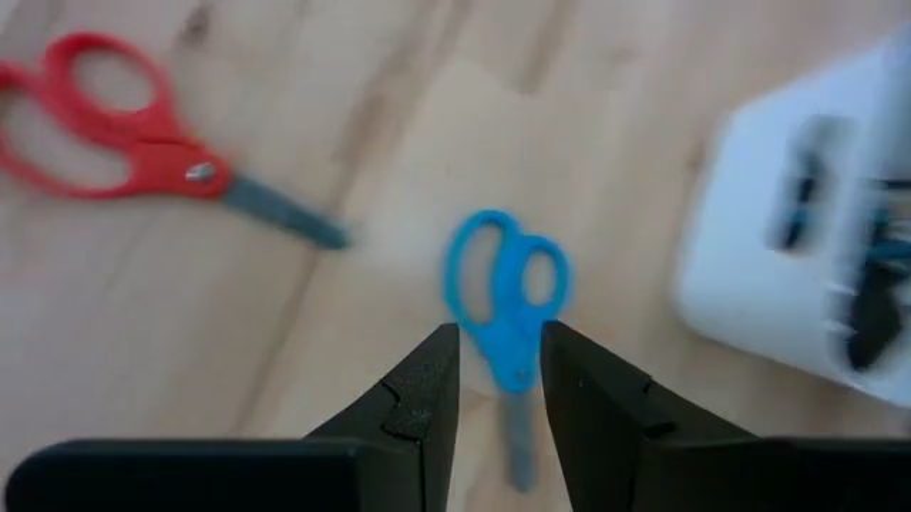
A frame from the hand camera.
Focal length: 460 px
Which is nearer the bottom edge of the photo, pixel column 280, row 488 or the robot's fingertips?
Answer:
pixel column 280, row 488
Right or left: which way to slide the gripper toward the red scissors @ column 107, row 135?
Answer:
left
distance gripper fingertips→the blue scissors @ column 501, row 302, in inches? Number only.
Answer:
3.6
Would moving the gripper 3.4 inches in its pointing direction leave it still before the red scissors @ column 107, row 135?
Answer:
nope
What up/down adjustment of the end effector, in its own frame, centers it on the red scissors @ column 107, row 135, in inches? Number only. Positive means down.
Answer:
-1.7
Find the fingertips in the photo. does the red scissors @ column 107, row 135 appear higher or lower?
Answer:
higher
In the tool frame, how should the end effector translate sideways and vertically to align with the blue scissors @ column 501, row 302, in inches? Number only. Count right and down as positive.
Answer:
[0.3, 1.2]
